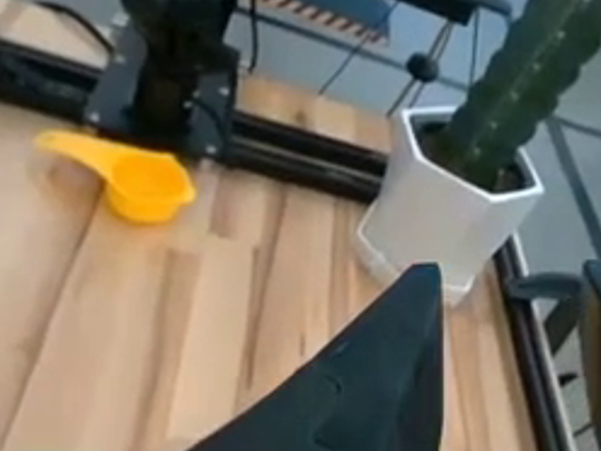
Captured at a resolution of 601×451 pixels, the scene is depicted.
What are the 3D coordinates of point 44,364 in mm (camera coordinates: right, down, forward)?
(-166, 91, 574)

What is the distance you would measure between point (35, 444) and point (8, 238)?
0.588ft

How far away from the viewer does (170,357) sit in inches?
23.91

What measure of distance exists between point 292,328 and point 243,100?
314mm

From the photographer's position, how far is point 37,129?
74.6 cm

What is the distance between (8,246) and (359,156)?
360 millimetres

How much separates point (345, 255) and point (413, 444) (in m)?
0.679

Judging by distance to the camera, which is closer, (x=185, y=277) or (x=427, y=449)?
(x=427, y=449)

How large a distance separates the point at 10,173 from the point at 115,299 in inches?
6.02

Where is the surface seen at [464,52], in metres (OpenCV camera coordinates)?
(0.638, -0.674, 2.961)

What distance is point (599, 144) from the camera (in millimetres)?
3210

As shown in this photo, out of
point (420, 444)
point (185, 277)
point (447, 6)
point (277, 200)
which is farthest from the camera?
point (447, 6)

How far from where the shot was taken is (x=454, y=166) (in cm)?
67.4

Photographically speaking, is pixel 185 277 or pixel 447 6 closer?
pixel 185 277

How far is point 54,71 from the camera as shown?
79.4 cm

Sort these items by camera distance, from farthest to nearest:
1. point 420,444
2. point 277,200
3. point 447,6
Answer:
point 447,6 → point 277,200 → point 420,444

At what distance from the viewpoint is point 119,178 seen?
27.28 inches

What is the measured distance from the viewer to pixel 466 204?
65.2 cm

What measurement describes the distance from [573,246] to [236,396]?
2148 millimetres

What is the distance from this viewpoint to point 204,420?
57.6cm

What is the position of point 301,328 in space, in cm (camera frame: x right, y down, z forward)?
(0.5, 8.4, 66.7)

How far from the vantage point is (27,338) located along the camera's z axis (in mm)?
585

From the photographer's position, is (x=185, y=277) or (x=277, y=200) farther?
(x=277, y=200)
